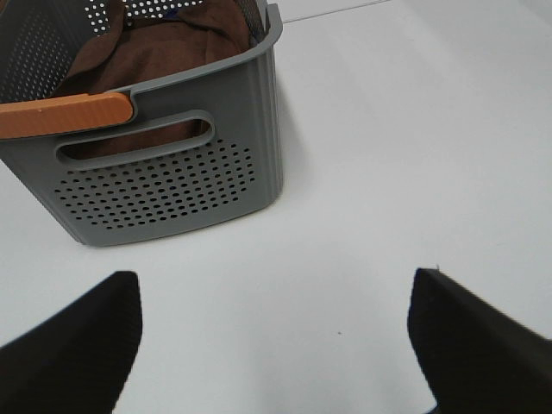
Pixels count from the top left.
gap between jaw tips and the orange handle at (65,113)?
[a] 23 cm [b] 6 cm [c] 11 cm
[a] 23 cm
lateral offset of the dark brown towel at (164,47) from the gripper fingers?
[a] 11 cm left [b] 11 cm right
[a] 11 cm left
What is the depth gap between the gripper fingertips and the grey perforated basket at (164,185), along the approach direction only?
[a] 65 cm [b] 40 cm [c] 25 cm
[c] 25 cm
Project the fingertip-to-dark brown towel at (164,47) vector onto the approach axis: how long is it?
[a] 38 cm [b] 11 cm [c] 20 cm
[a] 38 cm
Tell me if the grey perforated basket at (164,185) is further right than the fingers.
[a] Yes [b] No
[b] No
